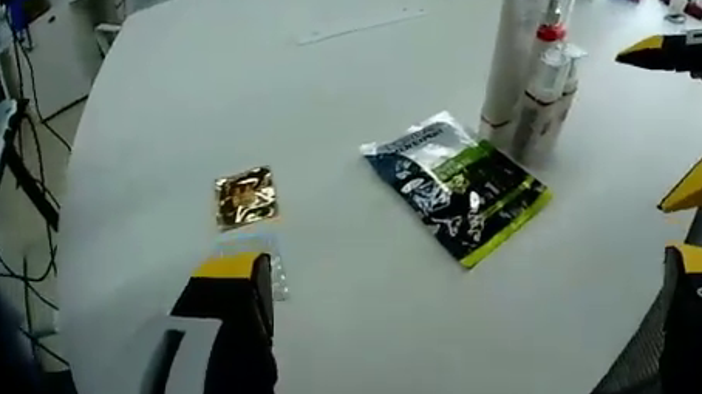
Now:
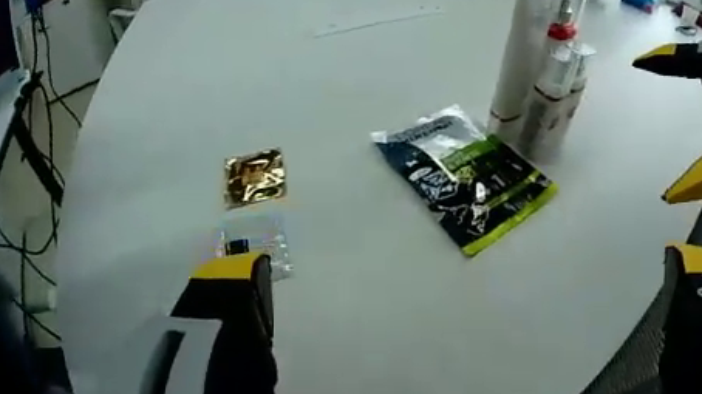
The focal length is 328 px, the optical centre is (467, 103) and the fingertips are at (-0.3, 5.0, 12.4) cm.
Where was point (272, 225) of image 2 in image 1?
[266, 245]
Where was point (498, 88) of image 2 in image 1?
[488, 93]
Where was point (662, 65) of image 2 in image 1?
[649, 59]
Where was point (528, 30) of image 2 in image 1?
[515, 34]
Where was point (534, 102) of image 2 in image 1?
[525, 108]
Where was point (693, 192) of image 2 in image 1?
[690, 200]
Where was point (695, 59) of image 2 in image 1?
[683, 51]
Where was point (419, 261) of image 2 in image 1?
[416, 276]
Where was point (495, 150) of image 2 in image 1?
[487, 156]
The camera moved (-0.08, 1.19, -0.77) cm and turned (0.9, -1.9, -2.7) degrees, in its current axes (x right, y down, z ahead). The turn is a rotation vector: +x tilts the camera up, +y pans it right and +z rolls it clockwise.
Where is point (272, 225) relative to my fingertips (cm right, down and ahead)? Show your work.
Same point in image 1: (266, 245)
Lens distortion: too large to triangulate
Depth ≈ 22.6 cm
Right of the camera ≈ -16.3 cm
Down from the camera ≈ 10.2 cm
From the fingertips = (right, down, depth) − fingertips = (-16.3, 10.2, 22.6) − (-0.3, 5.0, 12.4) = (-16.0, 5.2, 10.2) cm
Between the fingers? no
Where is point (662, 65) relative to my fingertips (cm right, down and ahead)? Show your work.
Same point in image 1: (649, 59)
Lens distortion: too large to triangulate
Depth ≈ 26.3 cm
Right of the camera ≈ 18.1 cm
Down from the camera ≈ -3.5 cm
From the fingertips = (right, down, depth) − fingertips = (18.1, -3.5, 26.3) − (-0.3, 5.0, 12.4) = (18.4, -8.5, 13.9) cm
Between the fingers? no
